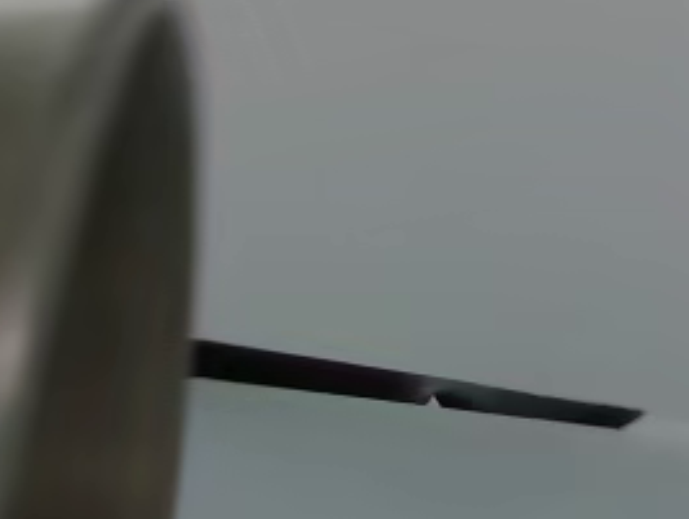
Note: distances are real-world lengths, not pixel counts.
If I drew a straight line from the spot at pixel <323, 153> to the spot at pixel <483, 94>, how long would it be?
3.3 inches
If I drew a straight line from the spot at pixel <455, 81> to the spot at pixel <437, 220>, how long would it be?
2.9 inches
If I drew a straight line from the spot at pixel <532, 264> to the spot at pixel <393, 19>, how long would it be?
5.7 inches
Looking at this photo, what's the depth of the spot at pixel <483, 94>?
29.4 inches
Is the gap between the camera and the spot at pixel <437, 220> smaller than 17 inches? Yes or no?
No
Tell me the distance between the camera and the spot at pixel <470, 120>.
29.7 inches
Estimate the camera's range to the spot at pixel <532, 264>.
31.0 inches
